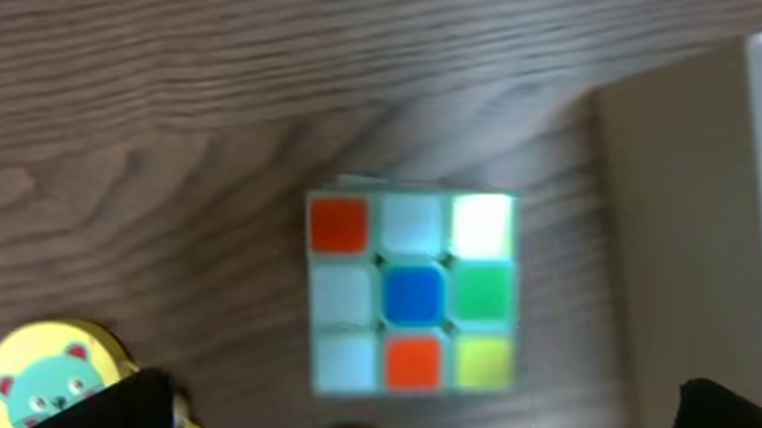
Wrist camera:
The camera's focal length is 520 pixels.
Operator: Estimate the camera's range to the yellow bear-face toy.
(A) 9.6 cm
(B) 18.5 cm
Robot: B
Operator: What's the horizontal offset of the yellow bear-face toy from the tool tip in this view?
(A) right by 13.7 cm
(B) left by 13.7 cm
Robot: B
